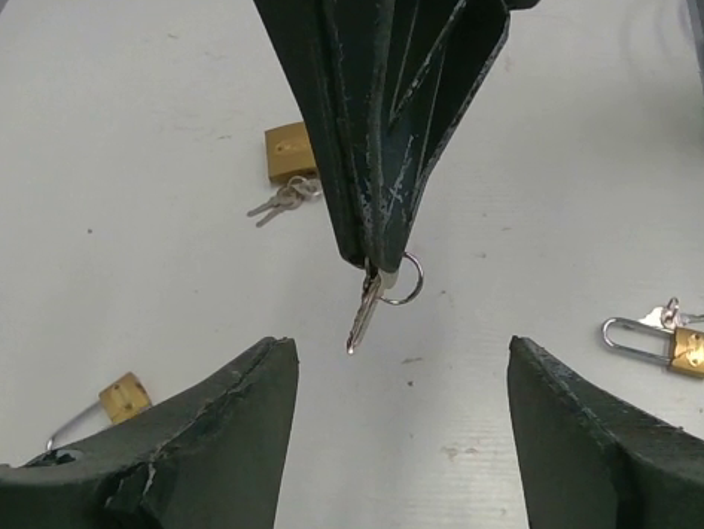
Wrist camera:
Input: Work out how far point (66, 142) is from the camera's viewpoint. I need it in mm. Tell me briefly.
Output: Approximately 552 mm.
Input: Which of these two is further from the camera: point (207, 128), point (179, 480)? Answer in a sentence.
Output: It's point (207, 128).
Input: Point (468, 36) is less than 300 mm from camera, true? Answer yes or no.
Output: Yes.
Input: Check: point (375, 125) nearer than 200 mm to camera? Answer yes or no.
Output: Yes.
